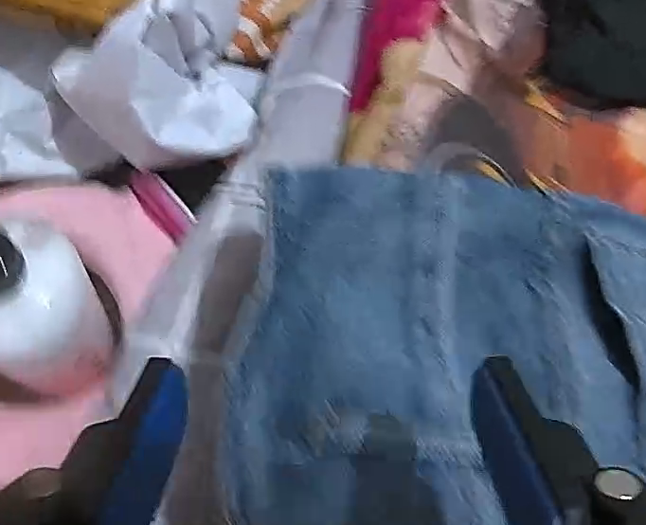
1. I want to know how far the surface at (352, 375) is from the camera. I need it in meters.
About 0.169 meters.
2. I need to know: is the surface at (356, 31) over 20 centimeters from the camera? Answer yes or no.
Yes.
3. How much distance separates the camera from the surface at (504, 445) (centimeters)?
About 9.1 centimeters.
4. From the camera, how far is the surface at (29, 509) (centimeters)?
About 6.9 centimeters.
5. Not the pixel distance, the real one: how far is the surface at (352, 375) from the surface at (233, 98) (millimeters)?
About 217 millimeters.
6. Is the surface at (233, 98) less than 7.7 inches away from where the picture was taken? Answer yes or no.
No.
